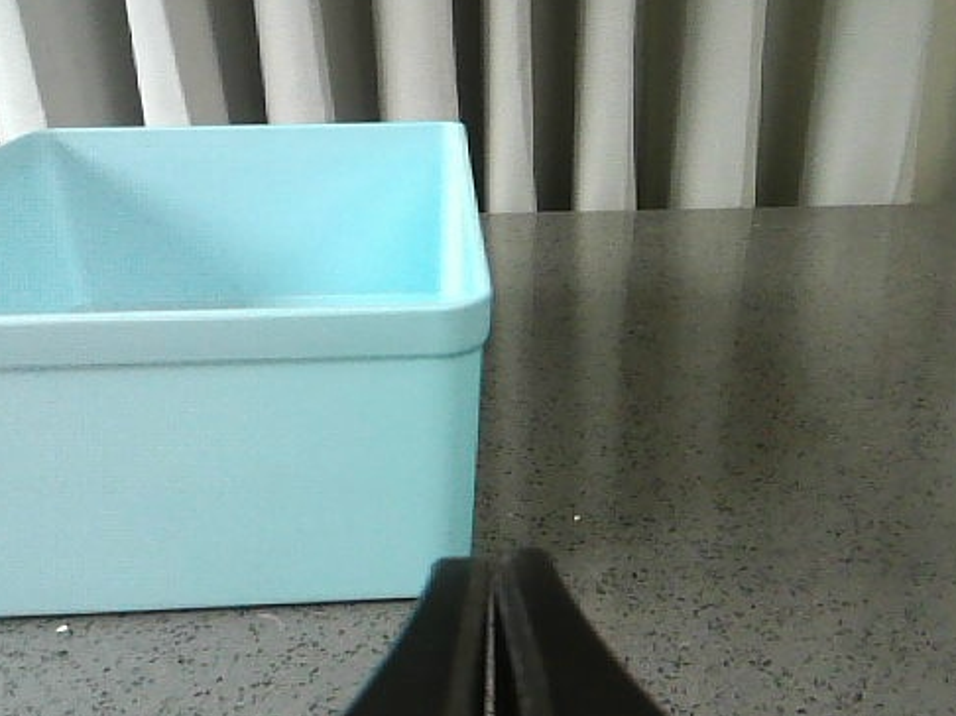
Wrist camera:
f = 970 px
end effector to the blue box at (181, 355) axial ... 15 centimeters
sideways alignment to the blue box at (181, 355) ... 8 centimeters to the left
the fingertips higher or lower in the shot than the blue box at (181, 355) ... lower
